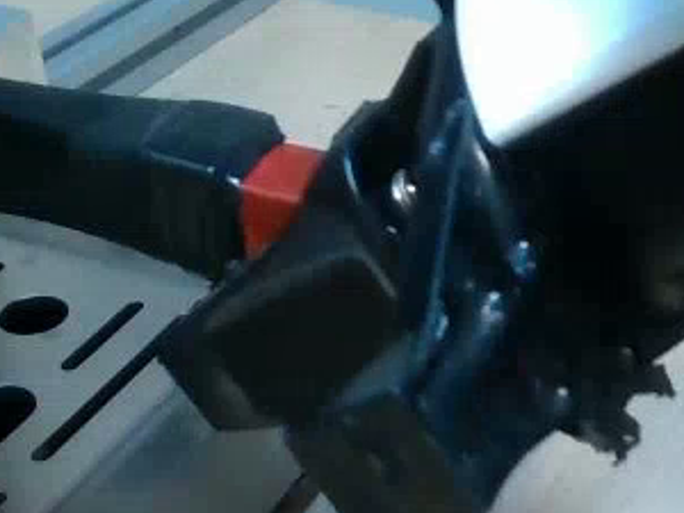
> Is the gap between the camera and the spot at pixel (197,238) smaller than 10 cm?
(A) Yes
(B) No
(B)
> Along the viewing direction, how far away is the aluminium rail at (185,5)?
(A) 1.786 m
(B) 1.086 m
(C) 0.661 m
(C)
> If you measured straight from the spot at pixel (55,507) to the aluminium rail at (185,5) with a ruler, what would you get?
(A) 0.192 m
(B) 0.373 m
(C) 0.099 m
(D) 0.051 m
(B)
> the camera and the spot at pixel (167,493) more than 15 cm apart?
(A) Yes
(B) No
(A)
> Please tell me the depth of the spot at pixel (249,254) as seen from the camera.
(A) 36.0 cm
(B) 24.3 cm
(B)
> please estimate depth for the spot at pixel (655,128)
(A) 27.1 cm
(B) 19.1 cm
(B)
